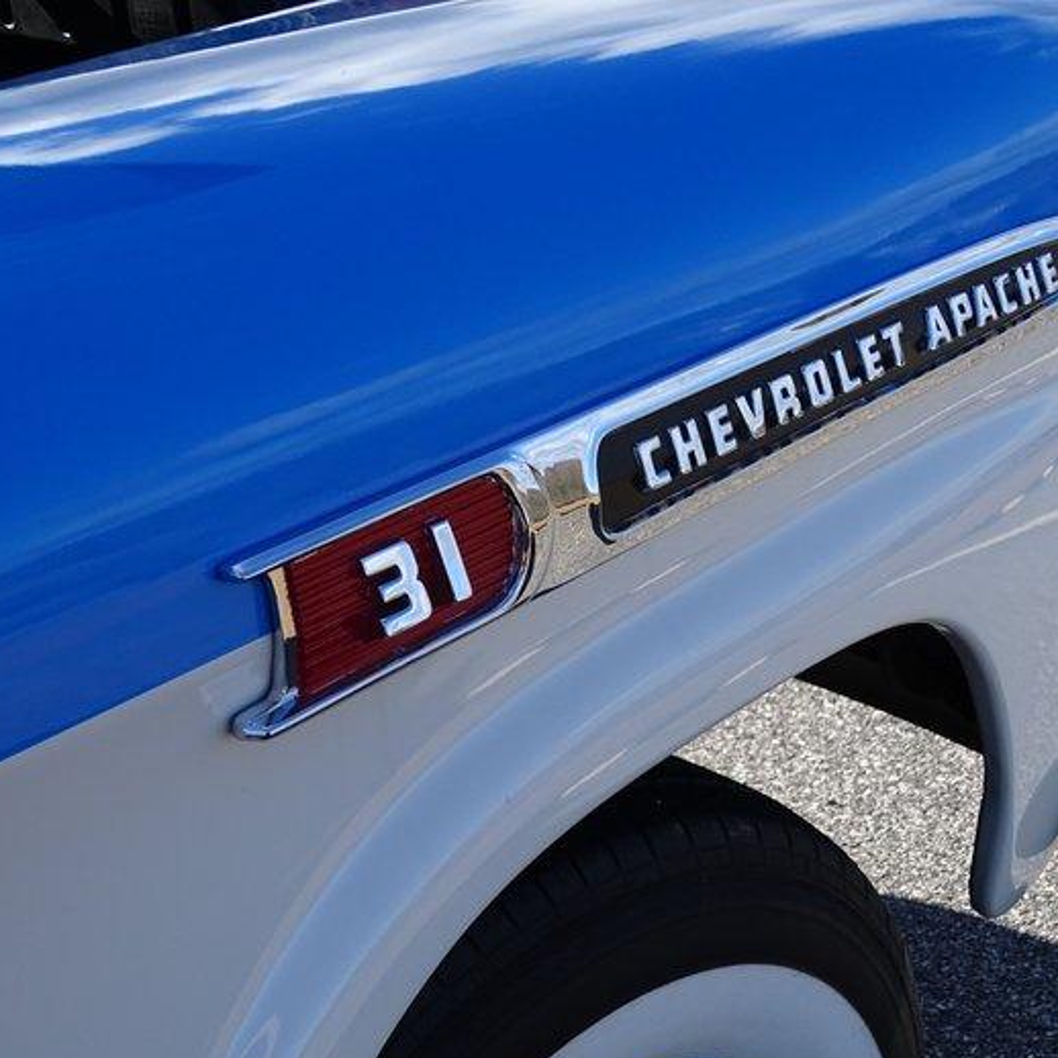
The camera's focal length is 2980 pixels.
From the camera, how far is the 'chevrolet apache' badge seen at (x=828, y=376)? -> Looks like 2.11 metres.
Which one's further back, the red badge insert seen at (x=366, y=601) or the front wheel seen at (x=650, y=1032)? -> The front wheel lies farther out.
